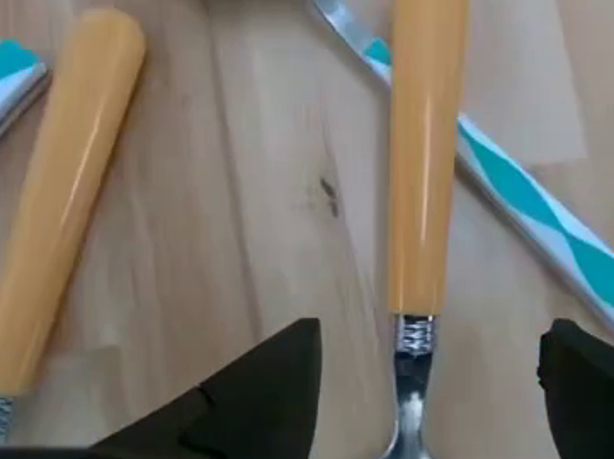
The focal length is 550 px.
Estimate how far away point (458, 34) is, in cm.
14.2
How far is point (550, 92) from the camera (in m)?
0.155
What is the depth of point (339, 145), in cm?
14.8
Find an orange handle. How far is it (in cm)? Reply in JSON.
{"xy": [102, 53], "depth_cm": 13.8}
